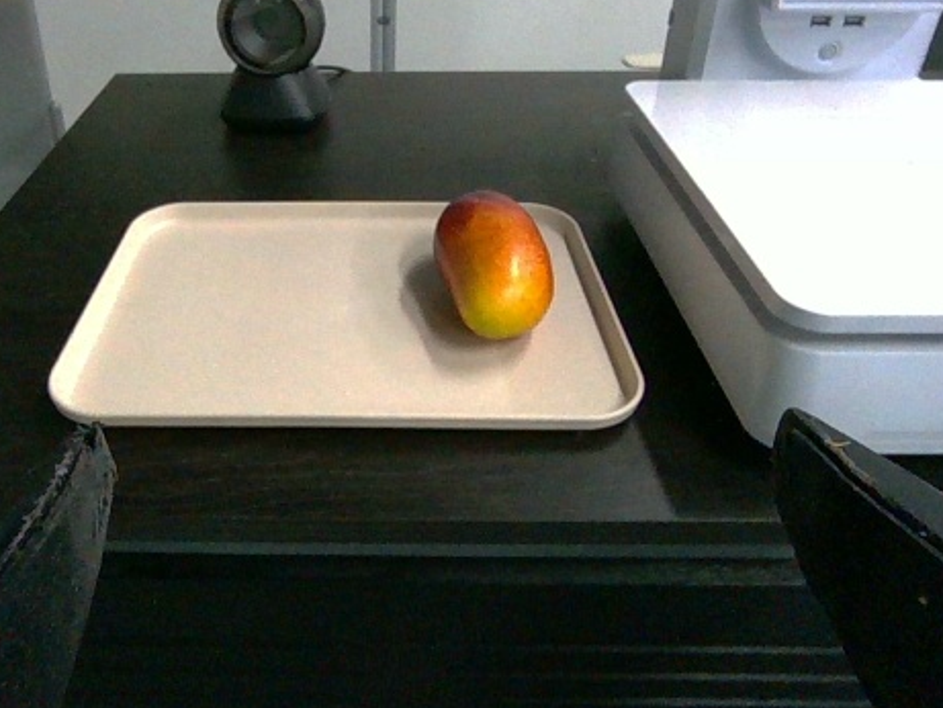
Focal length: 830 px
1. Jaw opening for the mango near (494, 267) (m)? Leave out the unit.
0.059
